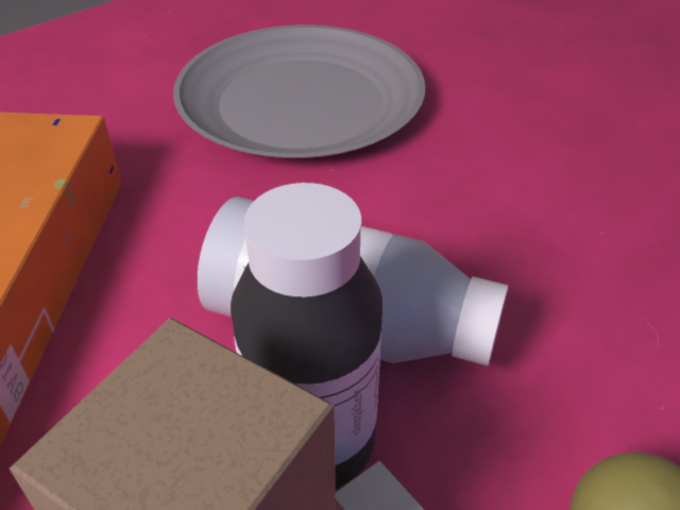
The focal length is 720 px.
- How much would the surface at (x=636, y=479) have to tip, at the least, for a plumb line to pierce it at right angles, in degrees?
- 21°
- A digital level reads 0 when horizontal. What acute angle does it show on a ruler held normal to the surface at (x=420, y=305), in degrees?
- 42°
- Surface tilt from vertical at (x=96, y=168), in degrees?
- 0°
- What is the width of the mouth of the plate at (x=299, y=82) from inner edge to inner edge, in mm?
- 131 millimetres
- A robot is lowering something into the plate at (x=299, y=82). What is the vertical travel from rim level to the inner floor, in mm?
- 11 millimetres
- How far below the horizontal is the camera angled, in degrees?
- 44°
